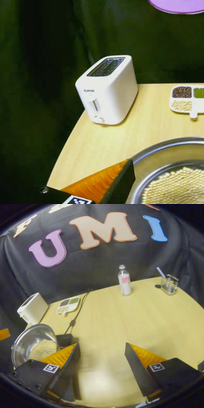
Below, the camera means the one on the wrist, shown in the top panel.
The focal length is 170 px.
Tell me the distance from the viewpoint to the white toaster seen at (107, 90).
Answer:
In camera coordinates, the white toaster seen at (107, 90) has a depth of 442 mm.
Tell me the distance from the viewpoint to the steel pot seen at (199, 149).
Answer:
In camera coordinates, the steel pot seen at (199, 149) has a depth of 243 mm.
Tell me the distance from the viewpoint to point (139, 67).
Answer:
In camera coordinates, point (139, 67) has a depth of 663 mm.
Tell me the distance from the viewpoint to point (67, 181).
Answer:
In camera coordinates, point (67, 181) has a depth of 405 mm.
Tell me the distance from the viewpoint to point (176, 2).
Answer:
In camera coordinates, point (176, 2) has a depth of 418 mm.
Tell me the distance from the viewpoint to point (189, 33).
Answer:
In camera coordinates, point (189, 33) has a depth of 470 mm.
